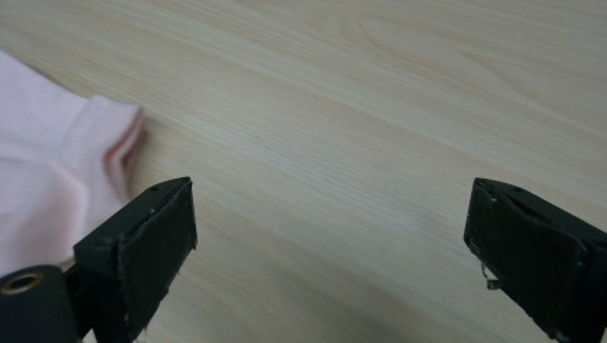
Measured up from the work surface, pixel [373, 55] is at 0.000 m.
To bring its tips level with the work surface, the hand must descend 0.036 m.
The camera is 0.139 m above the work surface.
